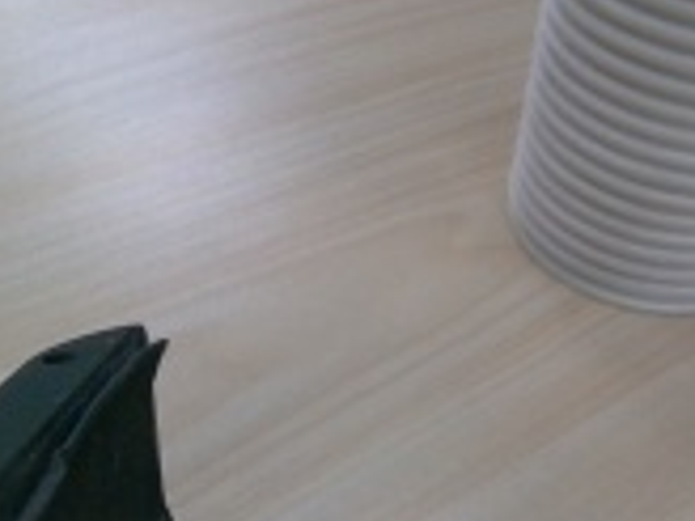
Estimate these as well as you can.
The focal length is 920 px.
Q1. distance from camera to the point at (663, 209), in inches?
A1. 8.0 in

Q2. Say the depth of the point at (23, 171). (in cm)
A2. 25.4 cm

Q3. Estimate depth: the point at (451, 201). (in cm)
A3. 25.1 cm

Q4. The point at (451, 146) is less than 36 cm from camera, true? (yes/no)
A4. yes

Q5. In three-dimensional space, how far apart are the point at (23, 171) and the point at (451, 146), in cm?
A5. 11.8 cm

